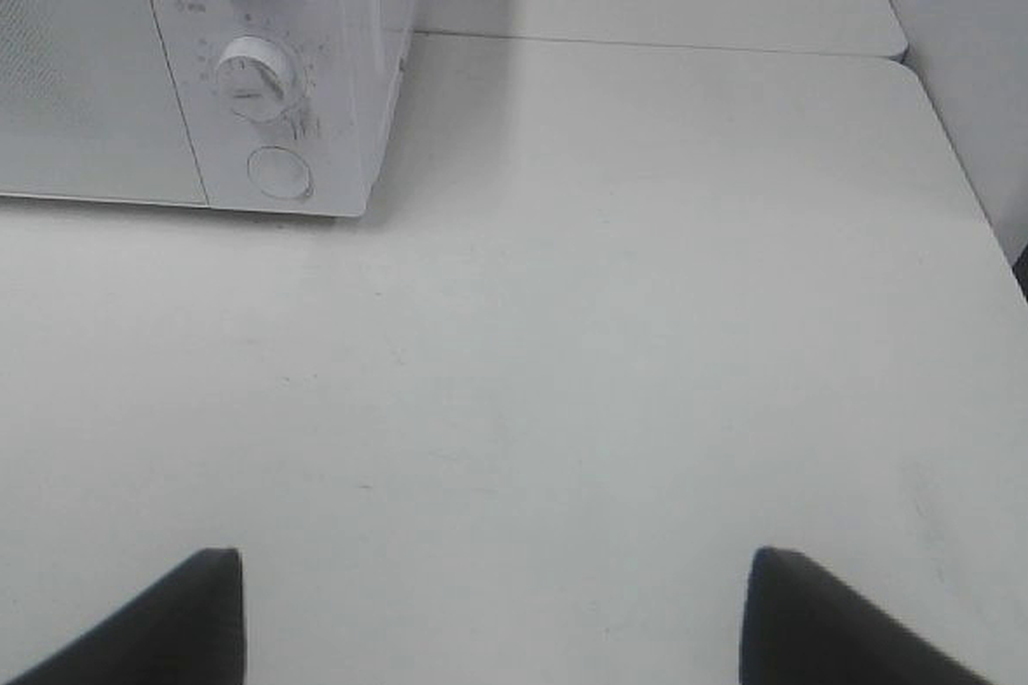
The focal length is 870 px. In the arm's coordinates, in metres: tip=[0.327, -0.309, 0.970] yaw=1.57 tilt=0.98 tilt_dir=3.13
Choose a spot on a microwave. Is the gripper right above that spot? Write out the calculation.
Microwave: at (251, 105)
Where the gripper would land: below the picture
Error right in the picture ≈ -0.116 m
Error up in the picture ≈ 0.328 m
Picture right, in the arm's axes = (cos(yaw), sin(yaw)) = (cos(1.57), sin(1.57)) = (0.001, 1.000)
Picture up, in the arm's axes = (-sin(yaw), cos(yaw)) = (-1.000, 0.001)
Move = error right × picture right + error up × picture up = -0.116 × (0.001, 1.000) + 0.328 × (-1.000, 0.001) = (-0.328, -0.116) m
New position = tip + move = (0.327, -0.309) + (-0.328, -0.116) = (-0.001, -0.425) m
Length of the move = √((-0.328)² + (-0.116)²) = 0.348 m
Lined up (within 0.02 m)? 0.348 ≥ 0.02, so no
